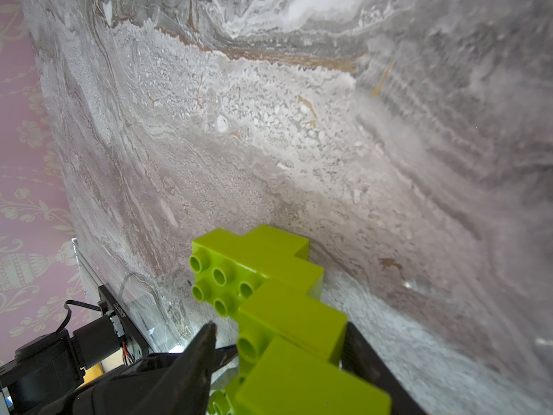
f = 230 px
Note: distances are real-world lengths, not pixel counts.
**Give an estimate of the distance between the spot at pixel <26, 340> and the spot at pixel <432, 345>. Tell me briefly.**
Close to 86.7cm.

**What's the distance between the spot at pixel <249, 342> and the spot at pixel <547, 30>? Tell me briefly.**
Around 12.0cm.

**Tell me the distance from the viewpoint to the spot at pixel <226, 193>. Answer in a sentence.**
The camera is 16.1cm from the spot at pixel <226, 193>.

**From where the camera stands, is the spot at pixel <522, 304> or the spot at pixel <26, 340> closer? Answer in a sentence.**
The spot at pixel <522, 304> is in front.

